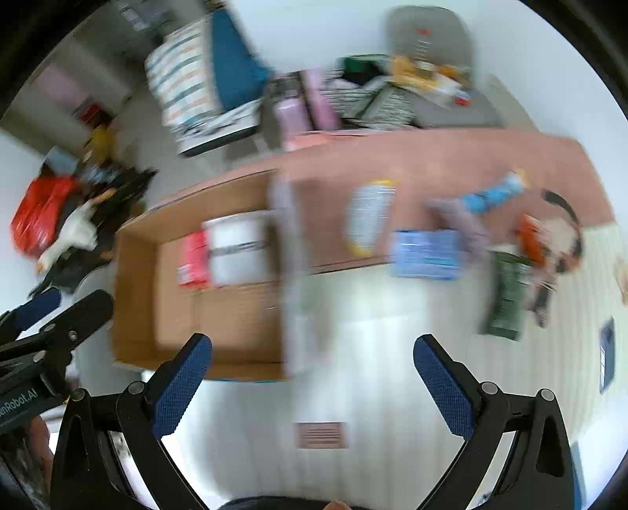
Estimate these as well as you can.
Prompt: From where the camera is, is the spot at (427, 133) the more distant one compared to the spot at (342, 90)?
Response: no

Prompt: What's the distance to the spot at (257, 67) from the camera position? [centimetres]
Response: about 75.4 cm

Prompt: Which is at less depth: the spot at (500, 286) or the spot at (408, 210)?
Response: the spot at (500, 286)

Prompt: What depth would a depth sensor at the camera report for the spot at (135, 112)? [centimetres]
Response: about 219.8 cm

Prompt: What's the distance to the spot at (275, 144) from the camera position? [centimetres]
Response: about 134.7 cm

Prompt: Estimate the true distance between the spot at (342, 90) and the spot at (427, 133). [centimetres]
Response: about 62.8 cm

